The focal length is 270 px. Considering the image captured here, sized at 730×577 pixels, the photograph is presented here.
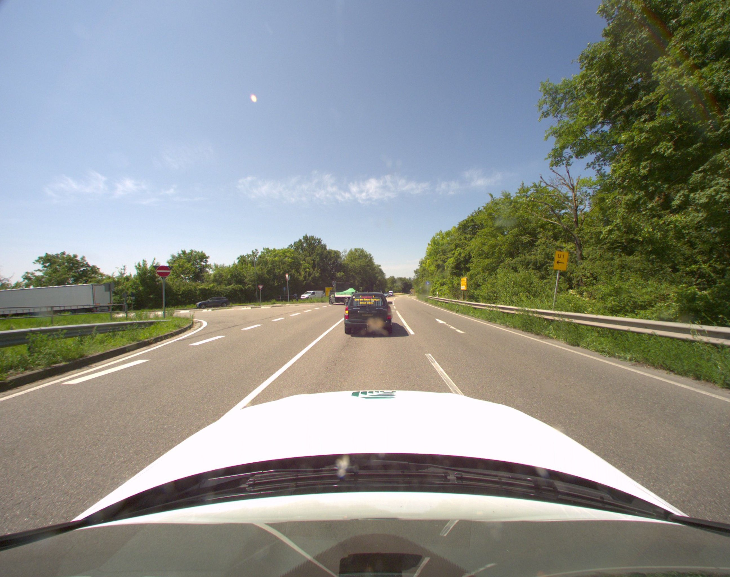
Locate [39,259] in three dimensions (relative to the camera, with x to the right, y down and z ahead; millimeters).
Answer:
(-50301, -4182, 41571)

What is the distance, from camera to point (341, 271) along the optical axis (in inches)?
2898

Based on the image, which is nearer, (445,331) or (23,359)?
(23,359)

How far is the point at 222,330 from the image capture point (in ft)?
33.9

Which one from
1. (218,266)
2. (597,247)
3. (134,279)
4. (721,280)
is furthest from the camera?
(218,266)

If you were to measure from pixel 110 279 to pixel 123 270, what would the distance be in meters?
2.14

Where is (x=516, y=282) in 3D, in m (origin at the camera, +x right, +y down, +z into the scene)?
(7.98, -0.23, 14.85)

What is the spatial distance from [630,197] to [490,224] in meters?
14.1

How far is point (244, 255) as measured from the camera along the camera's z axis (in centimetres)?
5444

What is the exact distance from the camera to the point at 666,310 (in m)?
7.94

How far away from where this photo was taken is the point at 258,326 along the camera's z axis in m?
11.6

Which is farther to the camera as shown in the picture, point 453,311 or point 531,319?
point 453,311

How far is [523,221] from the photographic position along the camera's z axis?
728 inches

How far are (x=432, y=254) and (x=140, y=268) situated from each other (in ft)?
149

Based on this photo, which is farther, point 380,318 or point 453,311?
point 453,311

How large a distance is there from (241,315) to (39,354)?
12122mm

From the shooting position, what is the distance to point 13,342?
5.25 m

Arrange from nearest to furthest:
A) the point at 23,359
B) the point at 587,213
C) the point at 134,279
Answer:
the point at 23,359 < the point at 587,213 < the point at 134,279

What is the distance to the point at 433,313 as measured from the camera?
17592mm

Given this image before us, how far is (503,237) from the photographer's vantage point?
61.9 ft

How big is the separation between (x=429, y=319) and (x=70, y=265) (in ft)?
193

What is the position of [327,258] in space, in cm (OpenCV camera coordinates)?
(-1042, -694, 6715)

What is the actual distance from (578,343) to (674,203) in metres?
3.83
